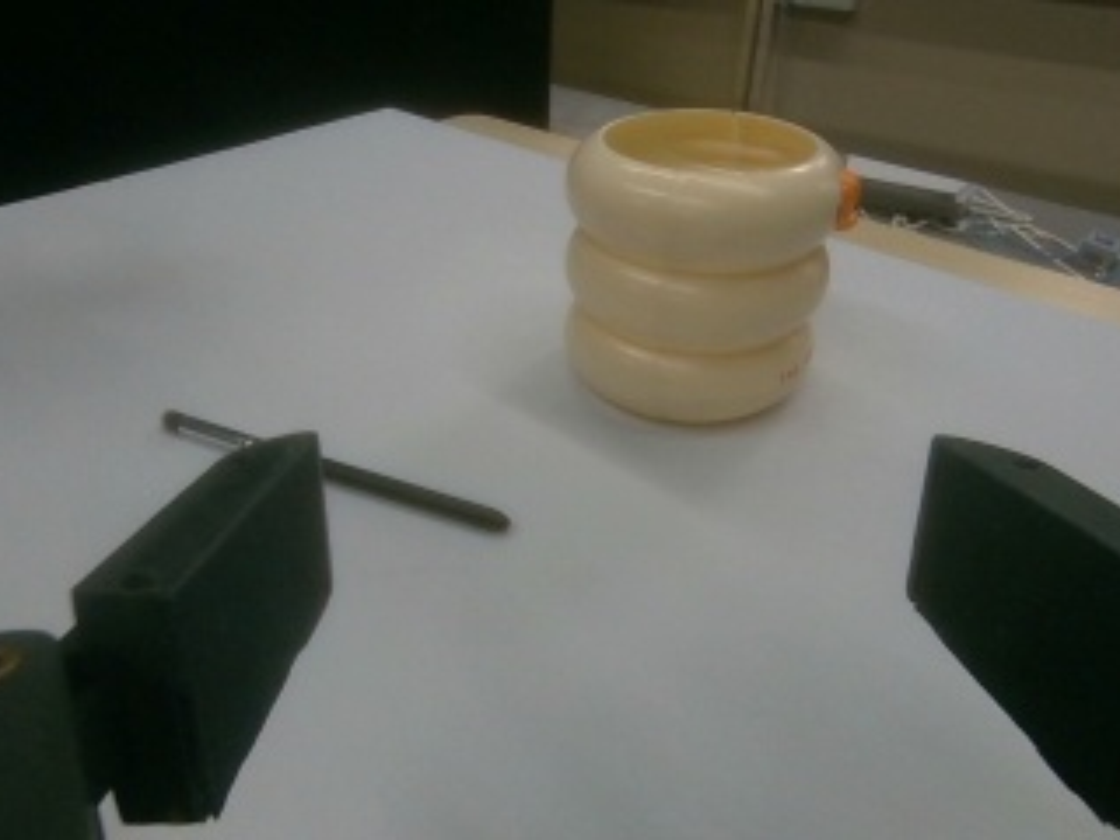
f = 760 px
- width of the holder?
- 9.4 centimeters
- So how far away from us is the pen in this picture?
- 26.8 centimeters
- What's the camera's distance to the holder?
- 25.2 centimeters
